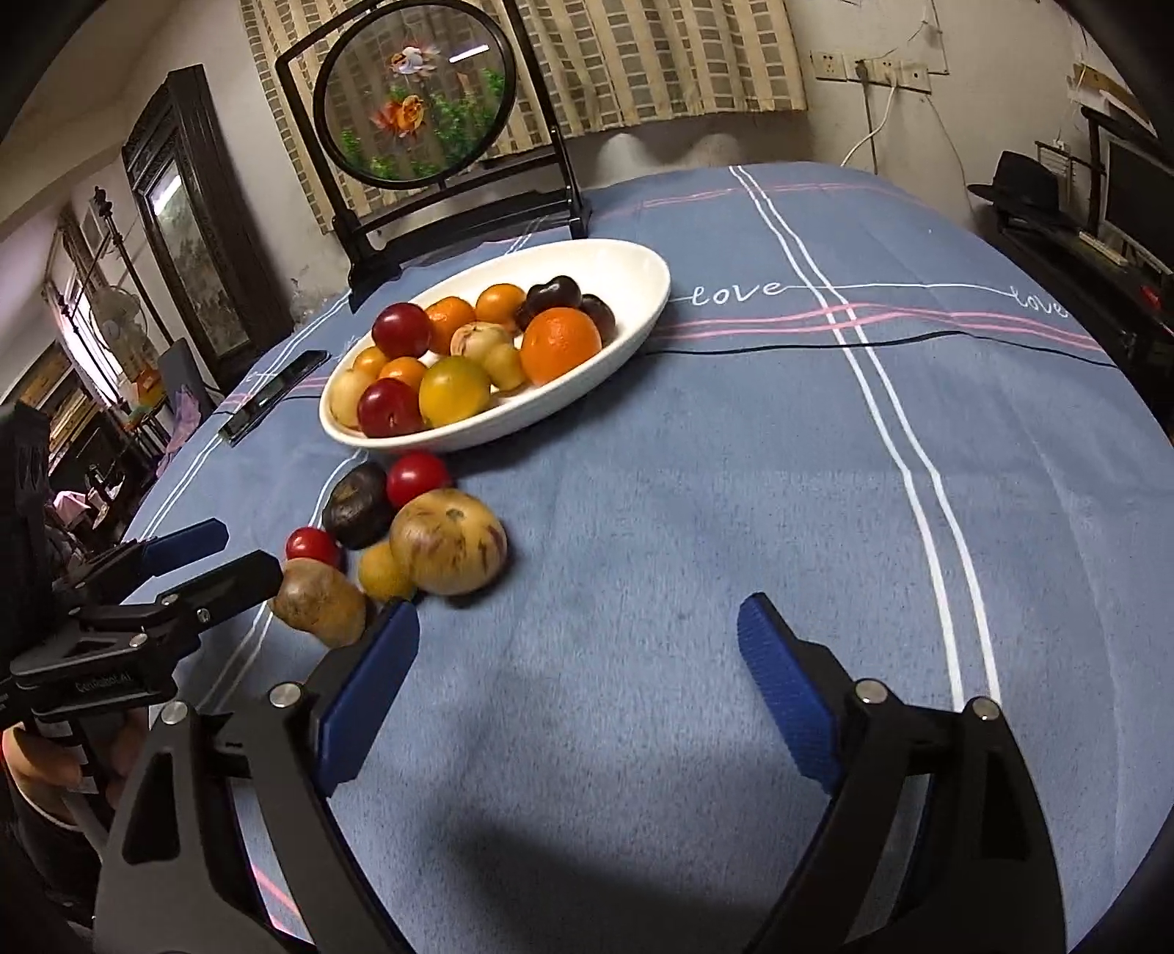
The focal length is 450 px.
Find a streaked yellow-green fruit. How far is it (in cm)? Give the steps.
Position in the image: (446, 538)
Opposite edges: (415, 498), (482, 586)
Size in the image = sqrt((482 - 415)^2 + (586 - 498)^2) = 111 px
Physical size ≈ 4.1 cm
Depth = focal length * physical size / size in the image = 450 * 4.1 / 111 = 16.6 cm
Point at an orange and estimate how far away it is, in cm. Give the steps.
Position in the image: (560, 339)
Opposite edges: (521, 362), (591, 320)
Size in the image = sqrt((591 - 521)^2 + (362 - 320)^2) = 82 px
Physical size ≈ 4.2 cm
Depth = focal length * physical size / size in the image = 450 * 4.2 / 82 = 23.0 cm
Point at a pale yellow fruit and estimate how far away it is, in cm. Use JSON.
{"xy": [315, 601], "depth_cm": 14.1}
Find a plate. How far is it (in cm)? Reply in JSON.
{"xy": [625, 273], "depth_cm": 30.4}
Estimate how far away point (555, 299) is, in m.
0.238
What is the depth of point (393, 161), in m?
0.472
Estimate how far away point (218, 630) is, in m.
0.192
